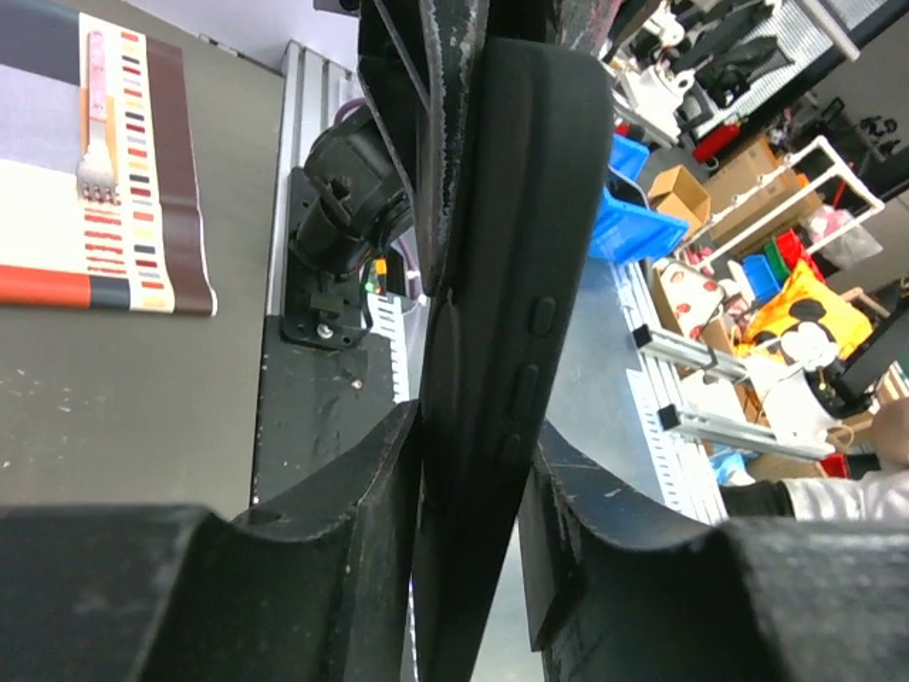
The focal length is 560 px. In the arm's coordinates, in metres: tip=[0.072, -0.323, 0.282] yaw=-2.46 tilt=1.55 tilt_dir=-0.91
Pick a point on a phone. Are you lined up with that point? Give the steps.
Phone: pixel (497, 284)
Where the gripper would land if lowered straight down: (218, 607)
Offset right in the image: about -0.033 m (as if seen from straight overhead; perspective puts the point's pixel right of the landing spot)
Offset up in the image: about -0.018 m (as if seen from straight overhead; perspective puts the point's pixel above the landing spot)
Image right, in the arm's axes = (cos(yaw), sin(yaw)) = (cos(-2.46), sin(-2.46)) = (-0.777, -0.630)
Image up, in the arm's axes = (-sin(yaw), cos(yaw)) = (0.630, -0.777)
Move = offset right * image right + offset up * image up = -0.033 * (-0.777, -0.630) + (-0.018) * (0.630, -0.777) = (0.014, 0.035) m
Goal = tip + move = (0.072, -0.323) + (0.014, 0.035) = (0.086, -0.288) m
Length of the move = sqrt(0.014^2 + 0.035^2) = 0.038 m
Lined up (within 0.02 m)? 0.038 >= 0.02, so no
